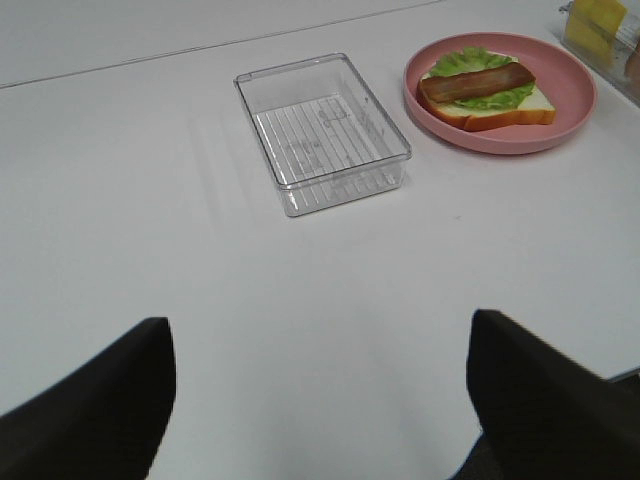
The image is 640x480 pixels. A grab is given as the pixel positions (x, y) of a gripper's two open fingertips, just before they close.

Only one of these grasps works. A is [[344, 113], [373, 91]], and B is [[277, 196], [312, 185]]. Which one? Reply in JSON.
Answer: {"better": "A", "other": "off_balance"}

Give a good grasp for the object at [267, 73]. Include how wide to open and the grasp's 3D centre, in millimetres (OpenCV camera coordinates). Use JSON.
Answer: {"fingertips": [[349, 126], [387, 107]], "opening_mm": 54, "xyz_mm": [56, -111, 542]}

